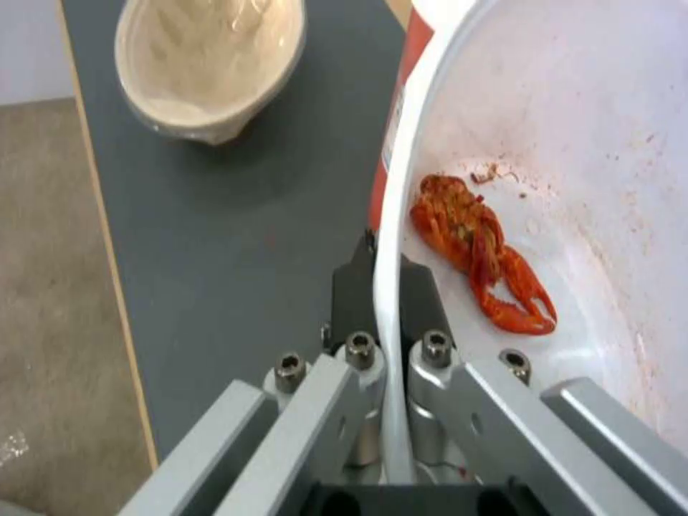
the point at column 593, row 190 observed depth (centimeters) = 19.1
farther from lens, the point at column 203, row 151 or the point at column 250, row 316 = point at column 203, row 151
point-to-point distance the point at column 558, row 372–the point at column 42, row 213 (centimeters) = 138.4
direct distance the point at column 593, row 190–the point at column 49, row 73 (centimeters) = 157.4
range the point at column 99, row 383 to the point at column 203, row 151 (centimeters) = 83.8
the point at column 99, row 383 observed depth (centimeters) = 91.6
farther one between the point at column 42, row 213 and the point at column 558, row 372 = point at column 42, row 213
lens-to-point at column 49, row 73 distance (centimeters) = 117.0
